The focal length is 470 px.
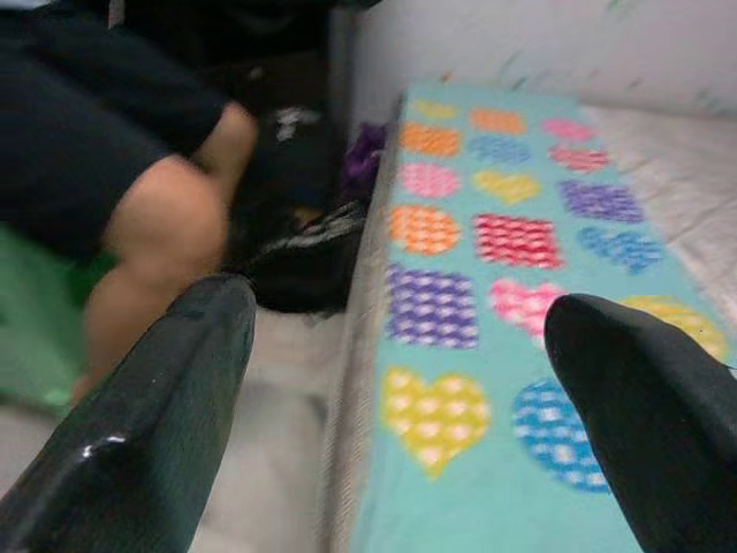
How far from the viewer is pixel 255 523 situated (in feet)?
2.688

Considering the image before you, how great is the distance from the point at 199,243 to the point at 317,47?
24.20 inches

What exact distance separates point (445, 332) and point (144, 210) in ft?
1.239

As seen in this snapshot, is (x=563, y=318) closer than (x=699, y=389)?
No

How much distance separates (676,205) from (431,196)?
1.562 feet

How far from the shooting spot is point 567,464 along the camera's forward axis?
45.4 centimetres

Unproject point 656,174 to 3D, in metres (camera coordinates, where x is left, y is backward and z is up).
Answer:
(-0.599, -0.998, 0.214)

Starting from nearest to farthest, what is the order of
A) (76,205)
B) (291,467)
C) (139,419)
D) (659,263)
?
1. (139,419)
2. (76,205)
3. (659,263)
4. (291,467)

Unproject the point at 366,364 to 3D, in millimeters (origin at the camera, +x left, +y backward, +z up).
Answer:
(7, -542, -101)

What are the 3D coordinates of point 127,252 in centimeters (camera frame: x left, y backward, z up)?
(28.4, -54.7, 2.7)

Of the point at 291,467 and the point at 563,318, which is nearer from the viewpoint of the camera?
the point at 563,318

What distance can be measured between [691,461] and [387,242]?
2.186 feet

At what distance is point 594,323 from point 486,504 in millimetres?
391

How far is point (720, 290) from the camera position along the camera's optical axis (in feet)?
2.287

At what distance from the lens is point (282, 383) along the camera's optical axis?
1.030m

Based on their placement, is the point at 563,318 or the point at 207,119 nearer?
the point at 563,318

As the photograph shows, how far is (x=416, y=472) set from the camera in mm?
440

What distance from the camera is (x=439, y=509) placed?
1.358ft

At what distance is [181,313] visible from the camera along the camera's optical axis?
78 millimetres

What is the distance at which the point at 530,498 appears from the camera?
427 millimetres

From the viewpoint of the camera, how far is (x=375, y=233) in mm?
784

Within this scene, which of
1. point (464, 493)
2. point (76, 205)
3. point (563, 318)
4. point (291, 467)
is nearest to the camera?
point (563, 318)

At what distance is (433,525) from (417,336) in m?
0.221
